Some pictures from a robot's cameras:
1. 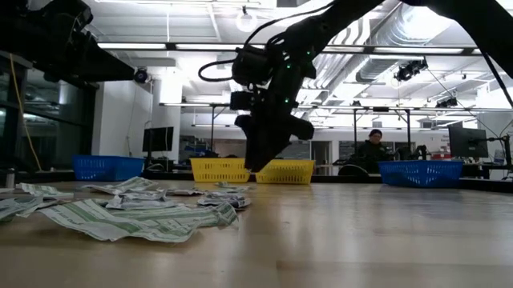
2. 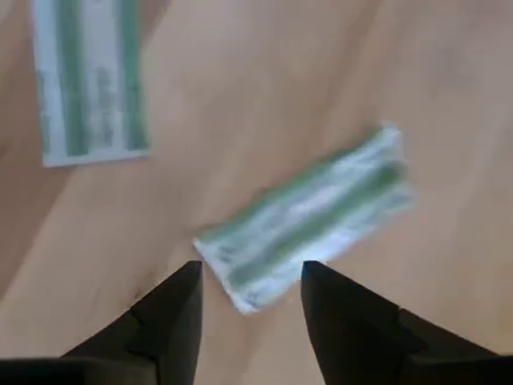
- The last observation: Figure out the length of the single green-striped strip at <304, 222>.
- about 0.090 meters
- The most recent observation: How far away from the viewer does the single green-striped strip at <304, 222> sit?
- about 0.149 meters
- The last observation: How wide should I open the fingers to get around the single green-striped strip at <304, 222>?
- about 0.036 meters
